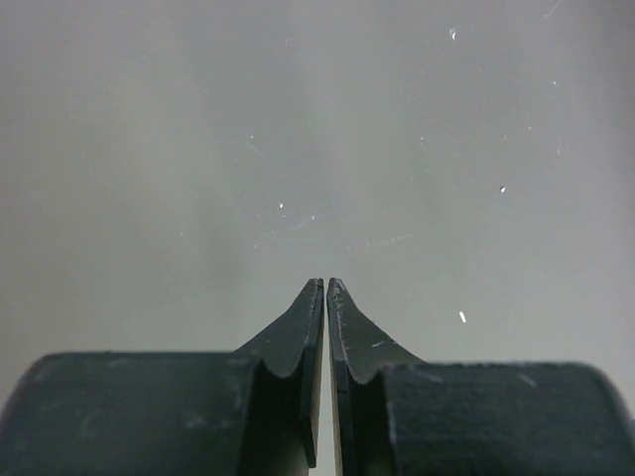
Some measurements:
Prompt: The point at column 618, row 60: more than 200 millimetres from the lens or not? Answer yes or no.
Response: Yes.

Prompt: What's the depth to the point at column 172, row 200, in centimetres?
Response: Estimated at 23.2 centimetres.

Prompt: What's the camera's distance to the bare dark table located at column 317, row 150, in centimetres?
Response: The camera is 24.0 centimetres from the bare dark table located at column 317, row 150.

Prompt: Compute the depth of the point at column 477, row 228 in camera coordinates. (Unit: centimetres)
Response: Somewhere near 25.7 centimetres.

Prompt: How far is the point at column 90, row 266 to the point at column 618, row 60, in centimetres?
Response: Approximately 36.5 centimetres.

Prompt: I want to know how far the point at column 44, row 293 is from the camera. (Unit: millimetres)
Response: It's about 227 millimetres away.

